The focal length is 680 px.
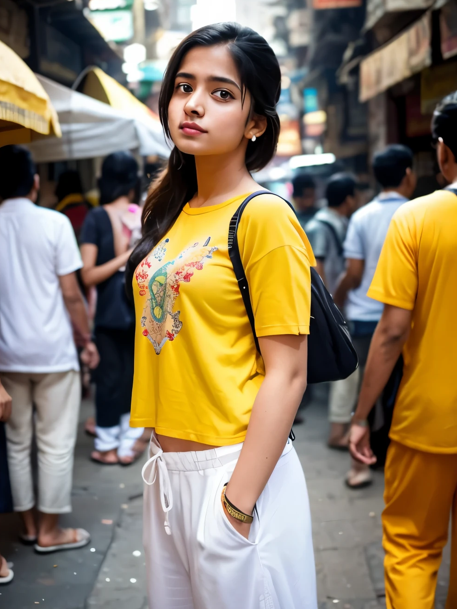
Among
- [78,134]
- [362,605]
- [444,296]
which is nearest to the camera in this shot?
[444,296]

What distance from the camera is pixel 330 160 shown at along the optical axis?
20.5 metres

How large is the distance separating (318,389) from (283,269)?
630 cm

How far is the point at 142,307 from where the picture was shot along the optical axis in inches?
74.3

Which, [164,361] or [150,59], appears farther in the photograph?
[150,59]

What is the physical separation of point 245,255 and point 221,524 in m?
0.65

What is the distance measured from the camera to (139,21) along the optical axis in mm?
16574

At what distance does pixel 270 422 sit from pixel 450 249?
1189 mm

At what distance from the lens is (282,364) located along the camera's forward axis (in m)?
1.66

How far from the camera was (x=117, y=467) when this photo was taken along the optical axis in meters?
5.33

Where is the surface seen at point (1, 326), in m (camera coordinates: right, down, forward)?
(-1.25, 0.12, 3.72)

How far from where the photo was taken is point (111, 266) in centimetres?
506

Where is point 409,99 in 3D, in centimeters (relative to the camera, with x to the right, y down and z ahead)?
(227, -258, 844)

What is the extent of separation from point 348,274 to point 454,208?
2.40 metres

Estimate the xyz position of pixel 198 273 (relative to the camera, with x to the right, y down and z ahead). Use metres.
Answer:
(-0.08, -0.08, 1.71)

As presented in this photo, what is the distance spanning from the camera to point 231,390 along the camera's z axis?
1710mm

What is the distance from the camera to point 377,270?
2.63m

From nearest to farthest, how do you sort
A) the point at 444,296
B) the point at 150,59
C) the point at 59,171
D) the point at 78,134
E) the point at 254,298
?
the point at 254,298 → the point at 444,296 → the point at 78,134 → the point at 59,171 → the point at 150,59

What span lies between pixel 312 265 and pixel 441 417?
104cm

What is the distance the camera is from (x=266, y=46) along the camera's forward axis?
5.92 ft

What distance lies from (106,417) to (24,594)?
2.02 m

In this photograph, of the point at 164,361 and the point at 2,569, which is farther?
the point at 2,569
